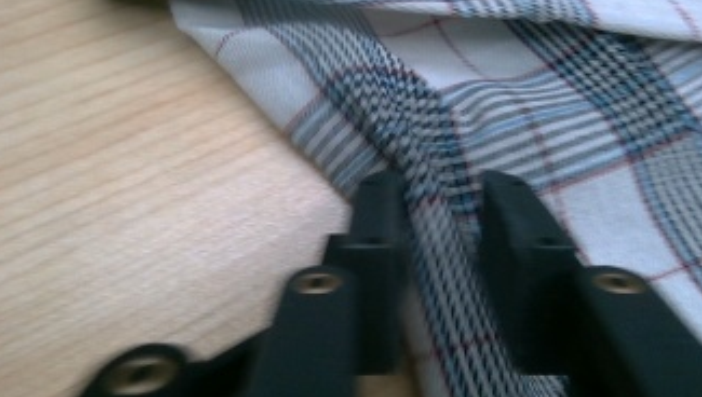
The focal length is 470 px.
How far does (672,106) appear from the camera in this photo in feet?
0.372

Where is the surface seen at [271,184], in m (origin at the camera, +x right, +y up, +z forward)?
(-0.020, 0.004, 0.120)

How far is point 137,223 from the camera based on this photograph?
0.119 meters

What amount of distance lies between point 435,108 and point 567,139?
0.113 ft

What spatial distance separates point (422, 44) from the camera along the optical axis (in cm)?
12.9

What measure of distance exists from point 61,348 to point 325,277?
7.3cm

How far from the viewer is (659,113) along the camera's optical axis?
4.42 inches

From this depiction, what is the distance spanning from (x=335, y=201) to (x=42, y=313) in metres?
0.070

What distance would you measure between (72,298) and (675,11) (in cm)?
16.9

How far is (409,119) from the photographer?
0.329 ft

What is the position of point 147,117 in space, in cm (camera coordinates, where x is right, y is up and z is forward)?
(-5.4, 2.2, 13.1)

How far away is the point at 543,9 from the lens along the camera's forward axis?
0.386ft

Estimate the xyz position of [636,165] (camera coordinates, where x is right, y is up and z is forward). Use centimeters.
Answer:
(7.0, 0.8, 10.8)

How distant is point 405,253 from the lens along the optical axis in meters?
0.086

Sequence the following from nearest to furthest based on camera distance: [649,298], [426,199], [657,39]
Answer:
1. [649,298]
2. [426,199]
3. [657,39]

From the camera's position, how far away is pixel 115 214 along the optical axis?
0.394 ft

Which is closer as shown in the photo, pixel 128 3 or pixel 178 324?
pixel 178 324

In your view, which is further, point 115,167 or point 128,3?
point 128,3

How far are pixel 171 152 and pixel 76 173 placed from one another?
0.94 inches

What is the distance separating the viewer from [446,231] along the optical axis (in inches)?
3.63

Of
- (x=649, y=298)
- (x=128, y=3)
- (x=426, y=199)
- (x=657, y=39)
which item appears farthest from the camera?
(x=128, y=3)

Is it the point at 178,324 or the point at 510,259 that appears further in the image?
the point at 178,324

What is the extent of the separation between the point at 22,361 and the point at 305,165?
0.245ft
